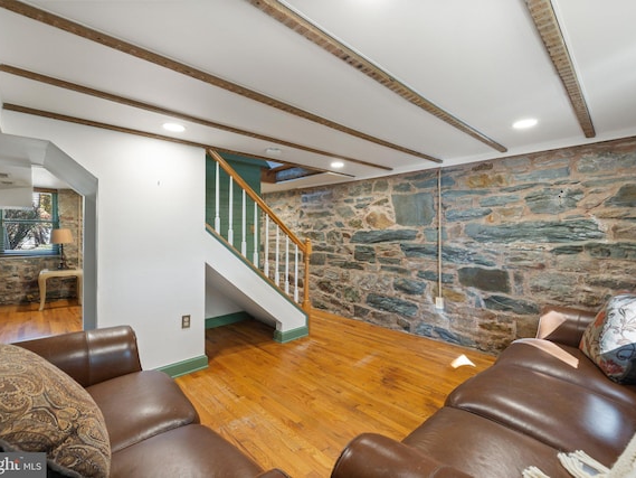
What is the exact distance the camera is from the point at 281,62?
1.33 m

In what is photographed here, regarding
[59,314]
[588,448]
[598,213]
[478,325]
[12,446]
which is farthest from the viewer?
[59,314]

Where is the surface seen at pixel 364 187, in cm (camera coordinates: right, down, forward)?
(63, -68, 392)

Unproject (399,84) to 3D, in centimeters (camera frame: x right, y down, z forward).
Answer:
(42, -78, 149)

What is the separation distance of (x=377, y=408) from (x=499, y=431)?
1058mm

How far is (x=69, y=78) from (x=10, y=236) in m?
5.64

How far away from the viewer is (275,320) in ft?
10.8

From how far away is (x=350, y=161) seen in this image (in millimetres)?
3130

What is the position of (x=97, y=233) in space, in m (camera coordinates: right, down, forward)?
(-1.56, -0.04, 2.15)

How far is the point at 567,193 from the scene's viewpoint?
2408 millimetres

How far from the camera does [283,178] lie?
4436 millimetres

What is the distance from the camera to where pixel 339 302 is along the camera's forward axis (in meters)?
4.27

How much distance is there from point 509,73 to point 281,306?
2732mm

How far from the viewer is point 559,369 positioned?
5.15 feet

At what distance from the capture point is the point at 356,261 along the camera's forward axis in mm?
4041

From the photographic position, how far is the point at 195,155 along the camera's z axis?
2.55m

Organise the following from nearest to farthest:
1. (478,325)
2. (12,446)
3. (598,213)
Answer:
(12,446)
(598,213)
(478,325)

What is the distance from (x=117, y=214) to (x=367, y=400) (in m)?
2.26

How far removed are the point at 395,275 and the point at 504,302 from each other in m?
1.19

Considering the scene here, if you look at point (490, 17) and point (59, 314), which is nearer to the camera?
point (490, 17)

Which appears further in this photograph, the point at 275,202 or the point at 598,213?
the point at 275,202

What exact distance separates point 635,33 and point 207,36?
5.46ft
